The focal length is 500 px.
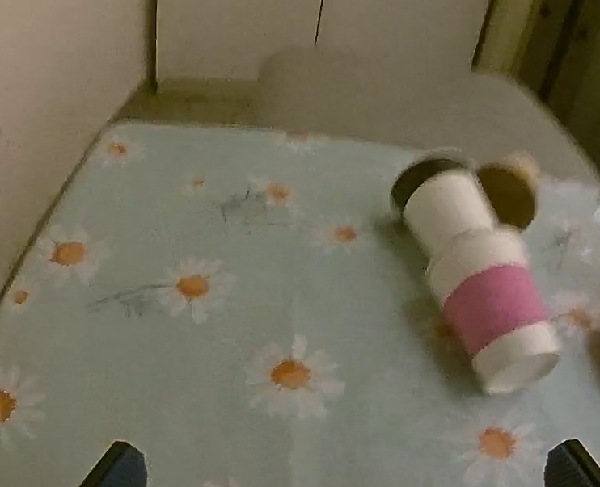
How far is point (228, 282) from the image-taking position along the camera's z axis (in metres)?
0.354

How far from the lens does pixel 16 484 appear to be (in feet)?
0.718

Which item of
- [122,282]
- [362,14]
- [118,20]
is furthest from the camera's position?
[362,14]

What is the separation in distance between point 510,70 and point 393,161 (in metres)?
1.015

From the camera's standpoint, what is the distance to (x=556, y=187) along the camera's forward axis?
523 mm

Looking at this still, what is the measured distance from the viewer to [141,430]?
0.843 ft

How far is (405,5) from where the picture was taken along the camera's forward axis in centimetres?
138.6

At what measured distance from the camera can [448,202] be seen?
1.194 ft

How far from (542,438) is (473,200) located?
0.183 meters

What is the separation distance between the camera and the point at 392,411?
283 mm

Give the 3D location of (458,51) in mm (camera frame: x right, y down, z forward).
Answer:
(491, -632, 1470)

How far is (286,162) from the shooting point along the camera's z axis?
48.5 centimetres

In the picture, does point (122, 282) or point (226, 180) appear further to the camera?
point (226, 180)

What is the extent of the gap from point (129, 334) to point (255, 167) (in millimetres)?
221

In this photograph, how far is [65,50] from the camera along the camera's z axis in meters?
0.942

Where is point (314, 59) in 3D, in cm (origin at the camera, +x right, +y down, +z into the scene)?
(2.0, -33.3, 85.8)

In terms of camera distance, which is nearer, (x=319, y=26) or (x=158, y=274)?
(x=158, y=274)

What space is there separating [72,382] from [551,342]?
0.293 metres

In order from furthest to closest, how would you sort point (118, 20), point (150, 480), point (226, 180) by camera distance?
point (118, 20), point (226, 180), point (150, 480)

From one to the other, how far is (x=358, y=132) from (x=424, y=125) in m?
0.113

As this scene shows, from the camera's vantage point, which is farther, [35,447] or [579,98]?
[579,98]

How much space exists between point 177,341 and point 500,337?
0.201 meters

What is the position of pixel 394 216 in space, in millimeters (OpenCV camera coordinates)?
(83, -24, 437)
